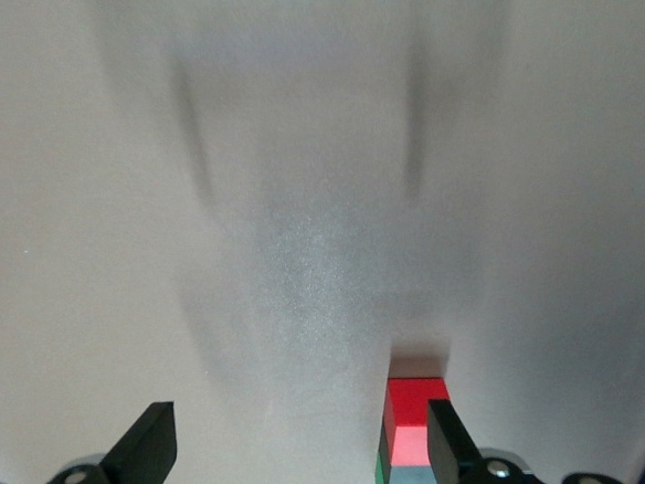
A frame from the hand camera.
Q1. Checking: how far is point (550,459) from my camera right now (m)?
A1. 0.304 meters.

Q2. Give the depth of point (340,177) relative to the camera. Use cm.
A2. 19.8 centimeters.

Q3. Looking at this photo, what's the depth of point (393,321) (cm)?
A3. 23.9 centimeters.

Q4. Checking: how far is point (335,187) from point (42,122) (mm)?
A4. 129 millimeters.

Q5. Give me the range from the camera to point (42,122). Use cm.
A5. 18.4 centimeters.

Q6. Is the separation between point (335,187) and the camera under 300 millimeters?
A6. Yes.

